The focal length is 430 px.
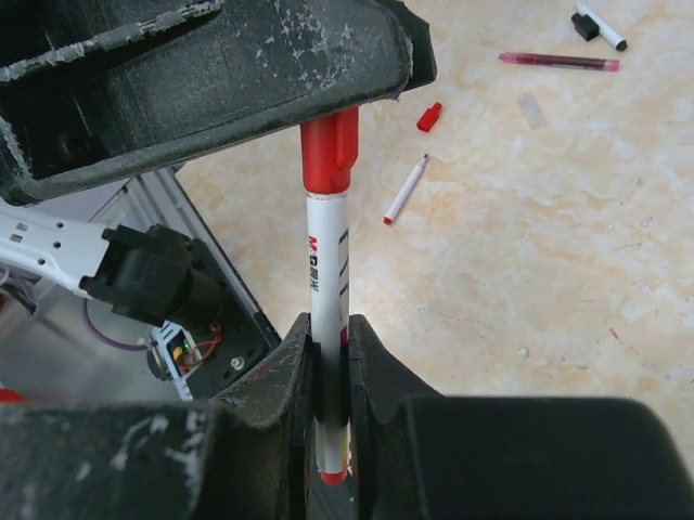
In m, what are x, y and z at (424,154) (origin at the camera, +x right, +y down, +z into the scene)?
(0.084, -0.118, 0.459)

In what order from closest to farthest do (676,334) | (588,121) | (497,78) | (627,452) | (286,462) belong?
1. (627,452)
2. (286,462)
3. (676,334)
4. (588,121)
5. (497,78)

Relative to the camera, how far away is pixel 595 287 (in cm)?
34.1

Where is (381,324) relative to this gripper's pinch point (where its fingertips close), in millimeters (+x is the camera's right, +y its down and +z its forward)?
(37, 38, 259)

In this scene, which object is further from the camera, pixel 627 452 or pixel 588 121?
pixel 588 121

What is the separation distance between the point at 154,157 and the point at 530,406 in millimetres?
81

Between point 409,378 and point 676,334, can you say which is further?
point 676,334

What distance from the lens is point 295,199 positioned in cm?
51.2

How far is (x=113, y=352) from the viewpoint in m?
0.54

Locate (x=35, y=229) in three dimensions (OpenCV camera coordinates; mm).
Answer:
(-262, -29, 354)

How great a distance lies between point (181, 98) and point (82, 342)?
601 mm

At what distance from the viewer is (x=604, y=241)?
0.35 meters

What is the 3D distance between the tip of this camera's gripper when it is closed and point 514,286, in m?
0.27

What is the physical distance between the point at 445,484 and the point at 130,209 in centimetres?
70.5

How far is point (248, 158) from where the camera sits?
575 mm

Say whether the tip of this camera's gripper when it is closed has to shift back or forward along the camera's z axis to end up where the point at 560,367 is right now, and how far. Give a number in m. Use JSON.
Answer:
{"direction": "forward", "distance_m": 0.182}

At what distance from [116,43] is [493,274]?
35.2cm

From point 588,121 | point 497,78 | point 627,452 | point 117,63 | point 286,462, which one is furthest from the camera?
point 497,78

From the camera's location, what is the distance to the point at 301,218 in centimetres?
49.7

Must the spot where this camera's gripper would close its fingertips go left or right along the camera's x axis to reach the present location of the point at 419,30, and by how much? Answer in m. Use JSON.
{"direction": "right", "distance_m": 0.018}

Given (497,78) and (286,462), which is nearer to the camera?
(286,462)

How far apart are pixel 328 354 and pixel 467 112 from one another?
16.16 inches

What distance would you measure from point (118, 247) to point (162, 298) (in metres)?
0.06

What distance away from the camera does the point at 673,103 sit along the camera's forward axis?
1.211 feet

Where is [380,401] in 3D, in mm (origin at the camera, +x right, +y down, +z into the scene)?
(6, 25, 77)

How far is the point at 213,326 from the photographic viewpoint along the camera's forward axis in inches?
18.59

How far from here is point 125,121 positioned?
0.09 meters
